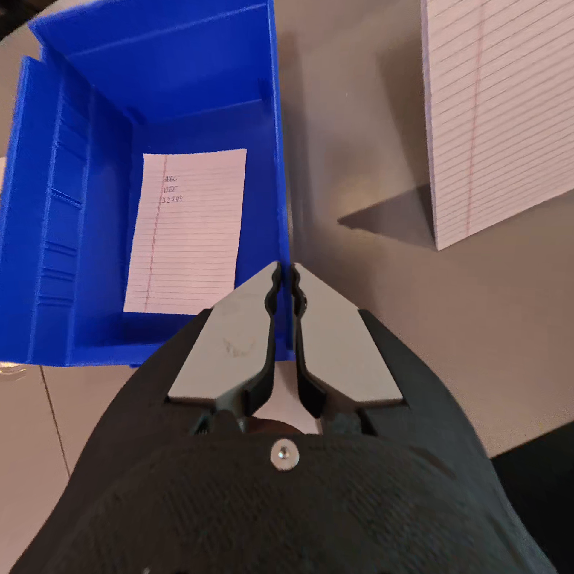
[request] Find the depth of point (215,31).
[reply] 8 inches.
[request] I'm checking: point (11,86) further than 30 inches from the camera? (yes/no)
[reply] No.
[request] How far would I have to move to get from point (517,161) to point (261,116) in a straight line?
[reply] 9 inches.
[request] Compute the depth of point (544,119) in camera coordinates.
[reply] 6 inches.
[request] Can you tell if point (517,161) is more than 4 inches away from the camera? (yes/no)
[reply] Yes.
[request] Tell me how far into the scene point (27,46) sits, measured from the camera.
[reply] 14 inches.
